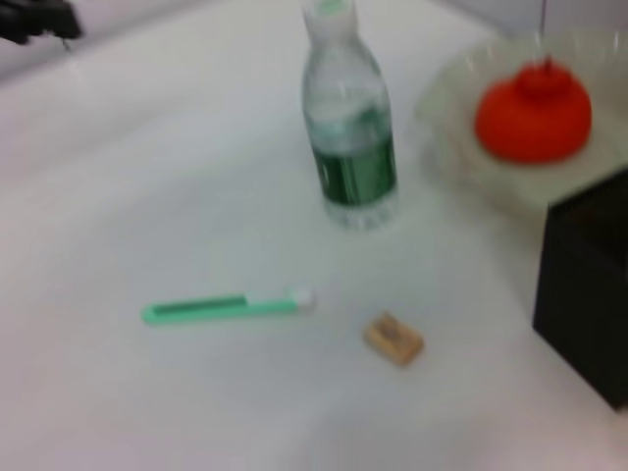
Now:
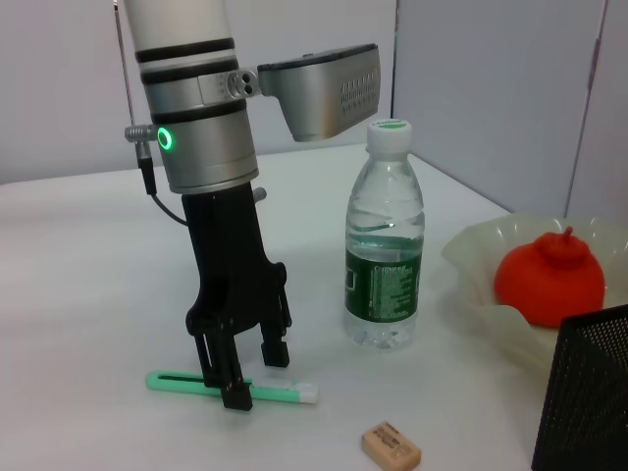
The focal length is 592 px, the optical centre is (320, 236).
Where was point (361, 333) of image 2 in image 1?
[344, 219]
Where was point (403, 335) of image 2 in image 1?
[387, 211]
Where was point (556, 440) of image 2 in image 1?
[550, 313]
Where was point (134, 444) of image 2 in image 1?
[148, 384]
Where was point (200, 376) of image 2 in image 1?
[195, 300]
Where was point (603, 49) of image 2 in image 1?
out of view
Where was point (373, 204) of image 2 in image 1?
[328, 93]
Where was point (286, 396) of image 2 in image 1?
[282, 306]
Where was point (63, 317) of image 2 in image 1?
[42, 258]
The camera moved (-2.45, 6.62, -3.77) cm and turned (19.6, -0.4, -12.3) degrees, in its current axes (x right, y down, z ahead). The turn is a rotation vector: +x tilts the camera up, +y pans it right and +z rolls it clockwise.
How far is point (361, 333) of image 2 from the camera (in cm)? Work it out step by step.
Same point in image 1: (344, 219)
Lens distortion: small
Without the rotation = (344, 219) rotated by (-19.6, 0.4, 12.3) degrees = (330, 433)
Parallax in y = 433 - 333 = 100 px
Pixels from centre = 433 - 236 = 197 px
Depth = (focal length * move down - pixels from centre * move ahead) / parallax = (592 * 6.62 - 197 * (-3.77)) / 100 = (3919.04 - (-742.69)) / 100 = 4661.73 / 100 = 46.6 cm
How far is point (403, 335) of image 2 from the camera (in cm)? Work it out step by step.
Same point in image 1: (387, 211)
Lens distortion: small
Without the rotation = (387, 211) rotated by (-19.6, 0.4, 12.3) degrees = (376, 434)
Parallax in y = 434 - 335 = 99 px
Pixels from centre = 434 - 236 = 198 px
Depth = (focal length * move down - pixels from centre * move ahead) / parallax = (592 * 6.62 - 198 * (-3.77)) / 99 = (3919.04 - (-746.46)) / 99 = 4665.5 / 99 = 47.1 cm
